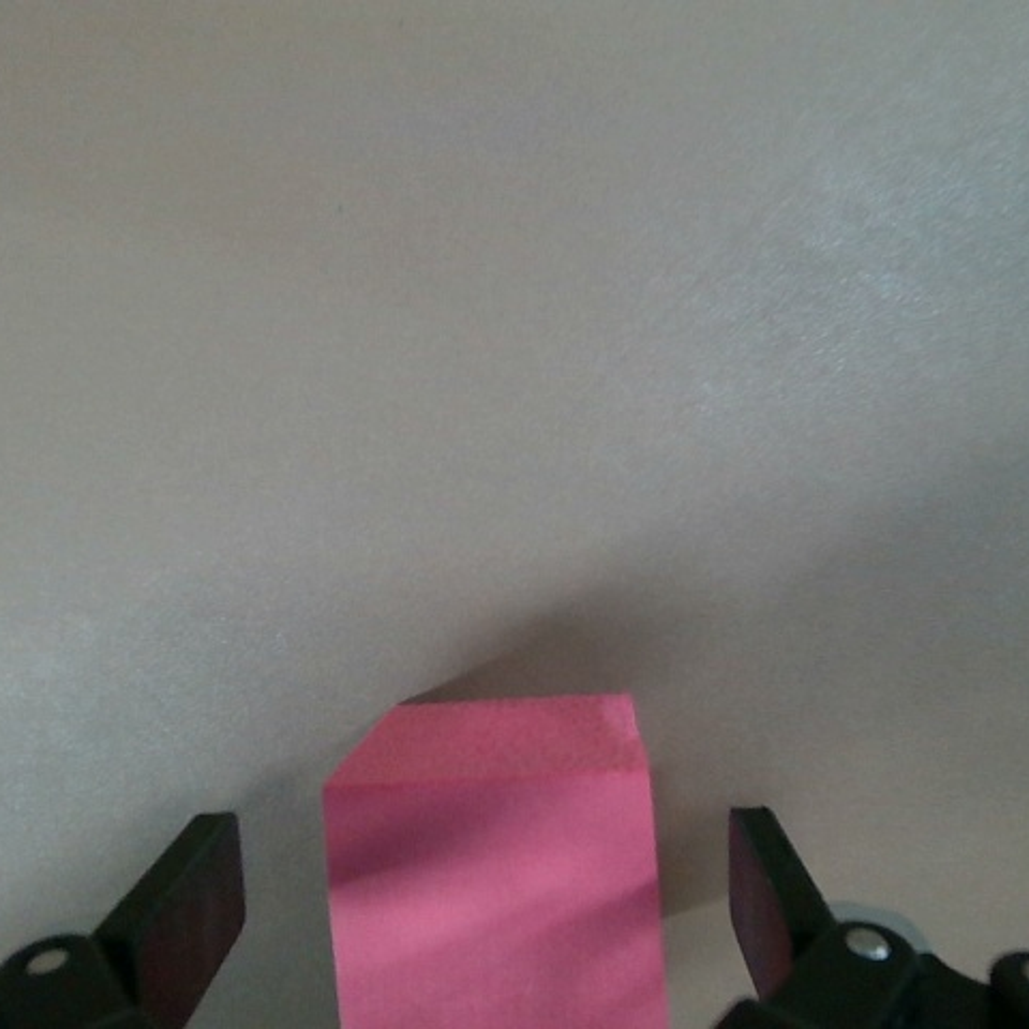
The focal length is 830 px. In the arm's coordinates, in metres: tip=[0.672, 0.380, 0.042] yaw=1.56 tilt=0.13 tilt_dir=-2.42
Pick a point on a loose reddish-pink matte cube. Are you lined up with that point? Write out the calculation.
Loose reddish-pink matte cube: at (491, 858)
Going straight down, the gripper lands at: (488, 819)
Gap right in the image ≈ 0.002 m
Gap up in the image ≈ -0.001 m
Image right, in the arm's axes = (cos(yaw), sin(yaw)) = (cos(1.56), sin(1.56)) = (0.011, 1.000)
Image up, in the arm's axes = (-sin(yaw), cos(yaw)) = (-1.000, 0.011)
Move = gap right × image right + gap up × image up = 0.002 × (0.011, 1.000) + (-0.001) × (-1.000, 0.011) = (0.001, 0.002) m
Goal = tip + move = (0.672, 0.380) + (0.001, 0.002) = (0.673, 0.382) m
Length of the move = √(0.001² + 0.002²) = 0.002 m
Lined up (within 0.02 m)? 0.002 < 0.02, so yes
